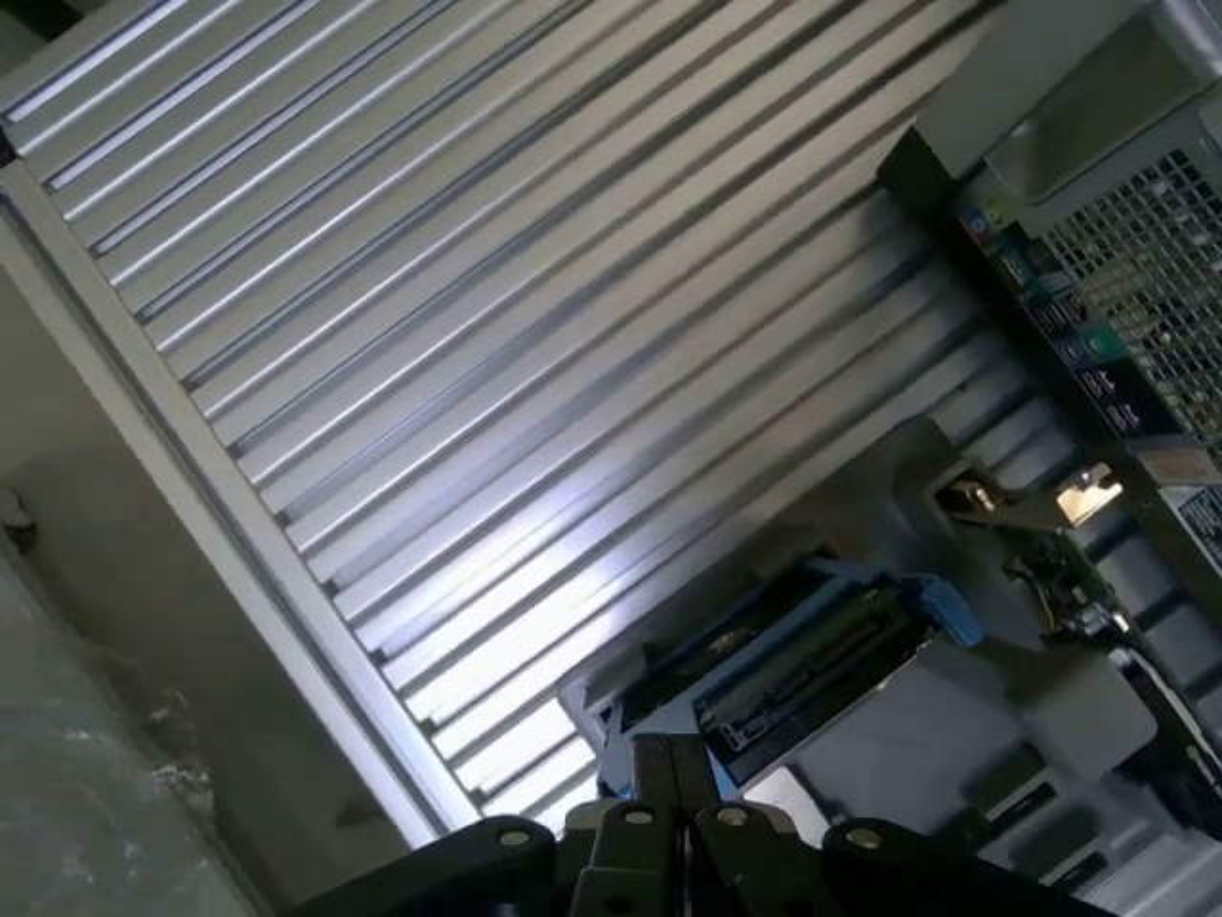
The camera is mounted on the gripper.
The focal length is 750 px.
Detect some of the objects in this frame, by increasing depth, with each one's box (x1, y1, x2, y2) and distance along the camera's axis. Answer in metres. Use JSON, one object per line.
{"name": "gray plastic device", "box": [916, 0, 1222, 485], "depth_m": 0.245}
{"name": "clear plastic bag", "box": [0, 552, 250, 917], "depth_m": 1.021}

